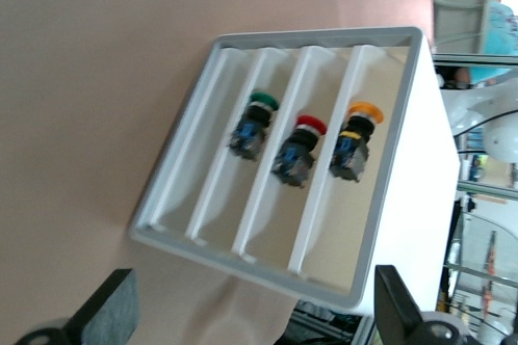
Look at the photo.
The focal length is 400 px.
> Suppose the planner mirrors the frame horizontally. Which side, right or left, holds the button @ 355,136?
Left.
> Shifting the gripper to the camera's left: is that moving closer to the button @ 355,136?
No.
